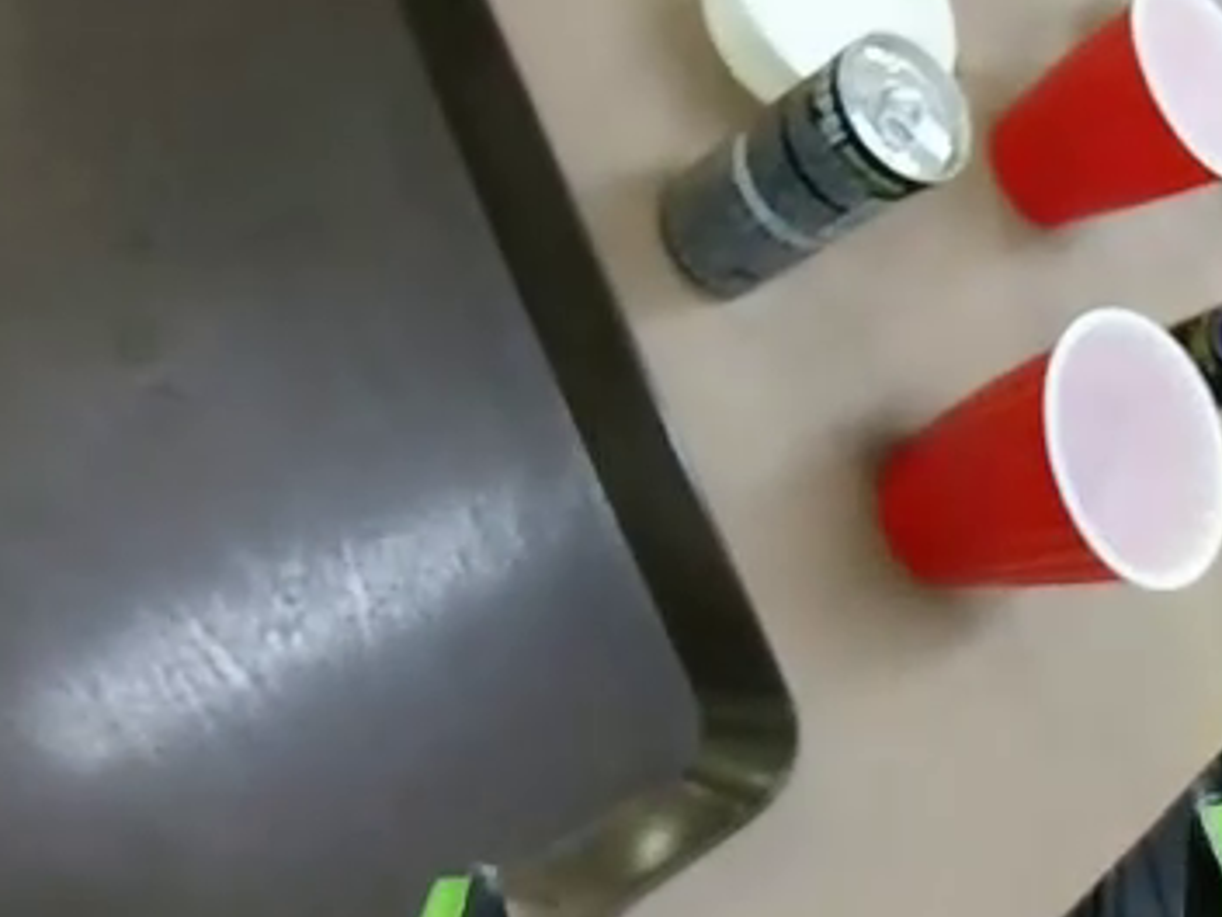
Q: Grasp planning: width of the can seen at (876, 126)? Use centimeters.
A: Approximately 4.8 cm.
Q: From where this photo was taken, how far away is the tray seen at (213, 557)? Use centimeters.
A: Approximately 32.3 cm.
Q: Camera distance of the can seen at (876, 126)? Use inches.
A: Approximately 14.5 in.
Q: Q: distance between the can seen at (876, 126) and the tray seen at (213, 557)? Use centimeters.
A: Approximately 22.8 cm.
